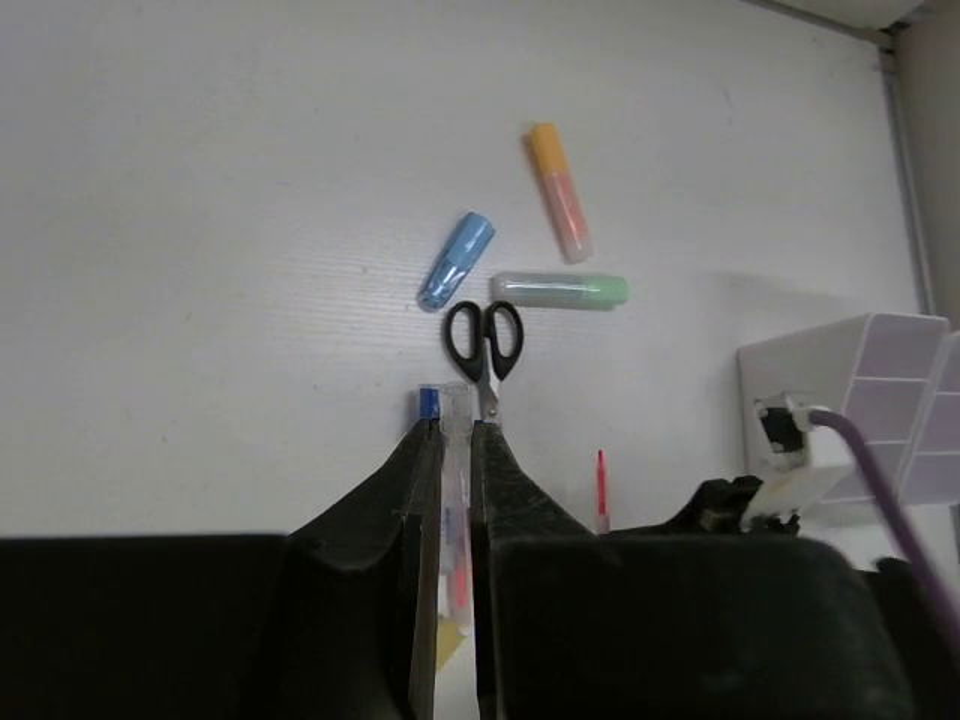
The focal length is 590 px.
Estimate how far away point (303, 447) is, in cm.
39.7
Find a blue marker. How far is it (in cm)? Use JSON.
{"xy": [474, 231], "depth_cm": 45.3}
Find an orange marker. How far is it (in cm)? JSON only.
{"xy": [545, 138], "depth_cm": 48.7}
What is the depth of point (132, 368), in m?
0.365
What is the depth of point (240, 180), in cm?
40.6
